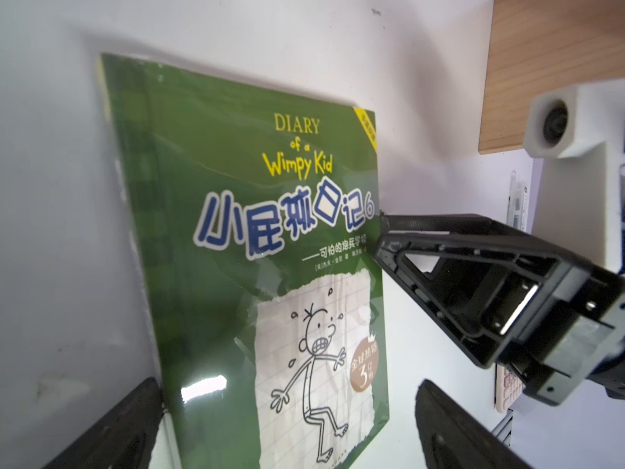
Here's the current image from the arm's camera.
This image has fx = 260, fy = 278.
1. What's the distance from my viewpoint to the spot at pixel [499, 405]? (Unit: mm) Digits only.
507
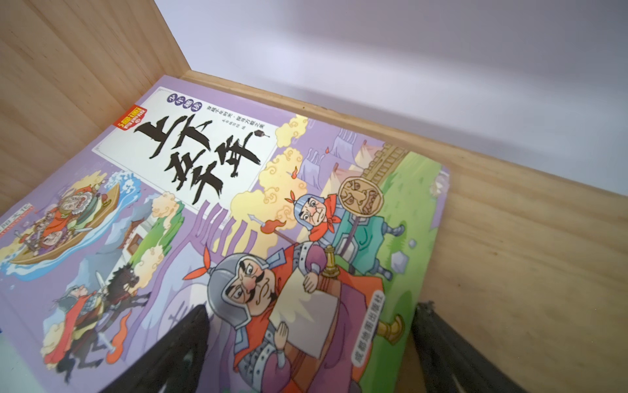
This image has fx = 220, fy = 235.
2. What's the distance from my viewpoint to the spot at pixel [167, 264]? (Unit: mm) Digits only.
108
